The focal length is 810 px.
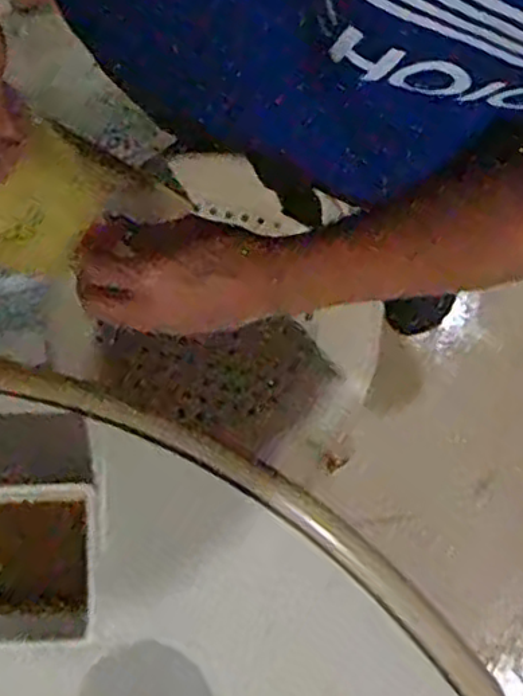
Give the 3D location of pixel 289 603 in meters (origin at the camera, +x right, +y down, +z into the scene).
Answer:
(0.016, 0.144, 0.505)

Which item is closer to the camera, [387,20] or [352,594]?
[387,20]

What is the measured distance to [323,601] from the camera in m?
0.51

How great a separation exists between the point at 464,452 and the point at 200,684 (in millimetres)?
898

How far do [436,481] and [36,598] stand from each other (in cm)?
93.6

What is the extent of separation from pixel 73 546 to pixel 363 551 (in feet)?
0.56

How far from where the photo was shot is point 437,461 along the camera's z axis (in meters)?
1.33

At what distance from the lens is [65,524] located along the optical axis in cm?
47.8

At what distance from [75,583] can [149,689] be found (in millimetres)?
77

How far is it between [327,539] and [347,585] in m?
0.03

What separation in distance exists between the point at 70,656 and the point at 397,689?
0.606 feet

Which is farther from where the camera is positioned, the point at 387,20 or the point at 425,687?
the point at 425,687

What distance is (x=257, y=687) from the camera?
50.1cm

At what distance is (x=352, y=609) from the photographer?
502 mm

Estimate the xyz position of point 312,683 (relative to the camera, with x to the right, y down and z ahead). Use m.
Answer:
(0.029, 0.185, 0.501)

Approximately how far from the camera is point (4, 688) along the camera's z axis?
0.50 m

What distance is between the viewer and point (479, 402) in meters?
1.34

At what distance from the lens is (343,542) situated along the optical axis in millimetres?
512

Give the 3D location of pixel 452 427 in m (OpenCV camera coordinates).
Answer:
(0.307, 0.121, 1.344)

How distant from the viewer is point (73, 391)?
507 millimetres
